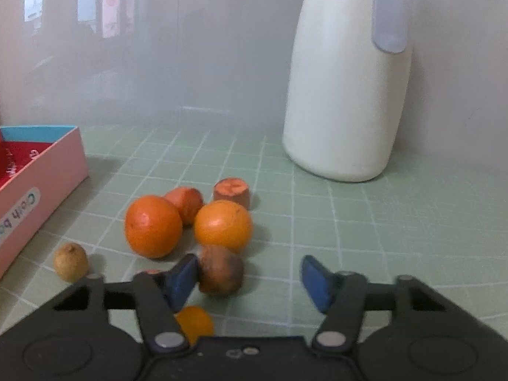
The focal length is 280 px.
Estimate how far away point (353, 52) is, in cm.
20.2
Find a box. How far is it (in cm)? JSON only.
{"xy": [28, 199], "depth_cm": 17.2}
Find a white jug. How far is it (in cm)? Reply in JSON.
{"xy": [346, 85], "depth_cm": 22.0}
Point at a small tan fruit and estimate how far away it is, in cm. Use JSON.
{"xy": [71, 262], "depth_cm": 14.6}
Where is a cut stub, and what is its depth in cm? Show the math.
Location: (231, 192)
Edges: (214, 186), (250, 195)
Apparent span = √((250 − 214)² + (195 − 186)²) = 37 px
True span ≈ 3.0 cm
Depth = focal length × true span / apparent span = 280 × 3.0 / 37 = 22.7 cm
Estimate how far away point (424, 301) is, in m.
0.07
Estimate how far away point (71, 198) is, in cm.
23.0
